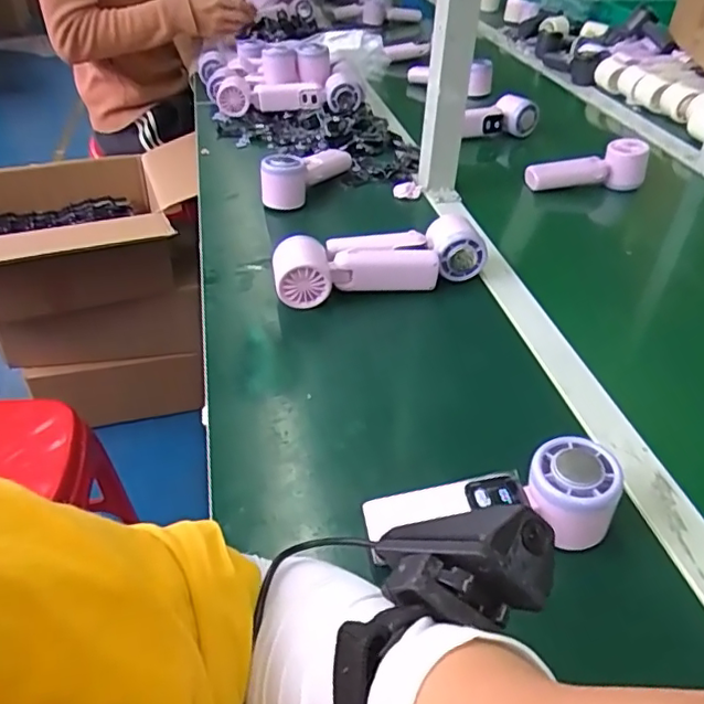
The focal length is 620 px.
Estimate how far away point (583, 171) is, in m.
0.850
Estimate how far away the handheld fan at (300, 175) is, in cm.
83.7
